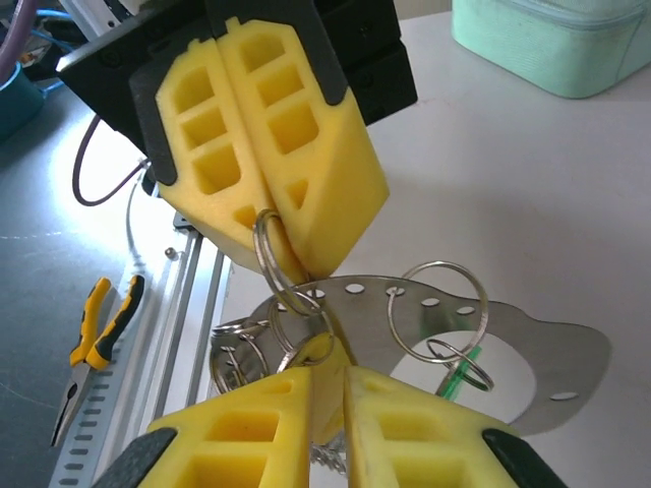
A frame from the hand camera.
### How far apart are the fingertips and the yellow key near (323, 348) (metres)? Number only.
0.009

